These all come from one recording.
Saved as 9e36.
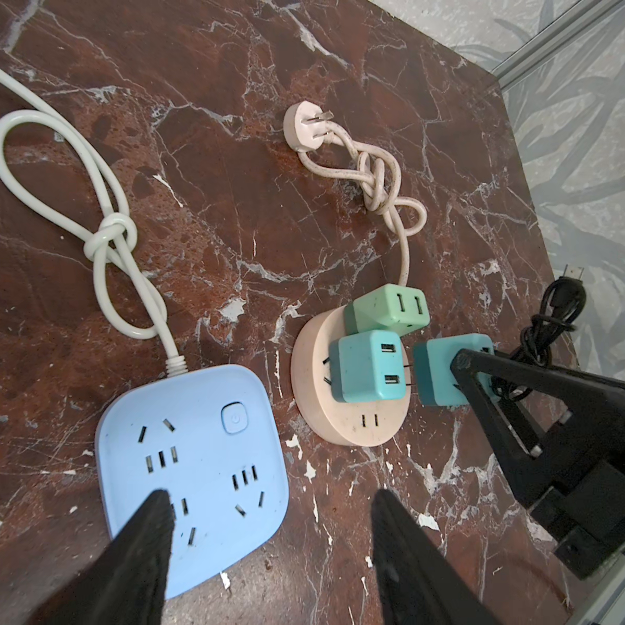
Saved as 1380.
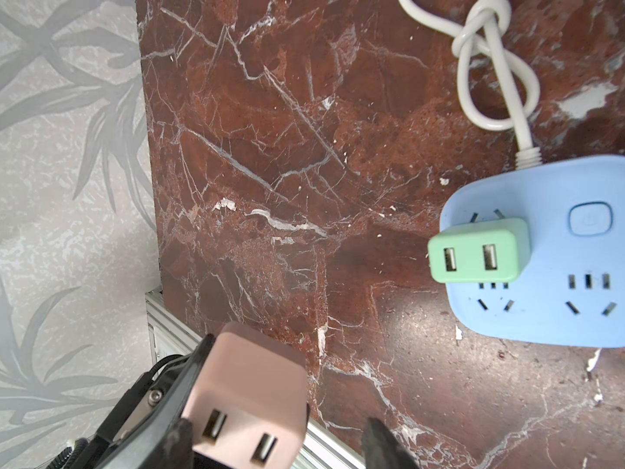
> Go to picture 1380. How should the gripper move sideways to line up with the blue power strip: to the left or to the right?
right
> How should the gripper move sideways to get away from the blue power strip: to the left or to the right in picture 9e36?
right
